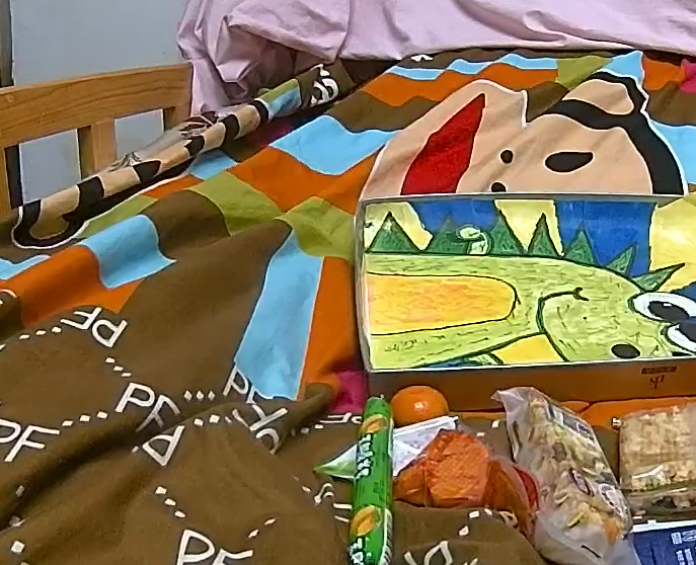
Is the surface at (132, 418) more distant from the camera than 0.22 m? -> Yes.
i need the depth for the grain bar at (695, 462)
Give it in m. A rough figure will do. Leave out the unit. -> 0.33
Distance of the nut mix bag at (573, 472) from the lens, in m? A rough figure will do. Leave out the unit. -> 0.29
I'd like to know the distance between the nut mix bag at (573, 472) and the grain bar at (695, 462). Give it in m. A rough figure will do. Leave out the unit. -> 0.08
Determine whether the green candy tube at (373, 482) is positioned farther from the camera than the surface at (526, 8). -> No.
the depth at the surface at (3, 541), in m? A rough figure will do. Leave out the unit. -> 0.26
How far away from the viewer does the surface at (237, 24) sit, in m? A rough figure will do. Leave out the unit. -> 0.93
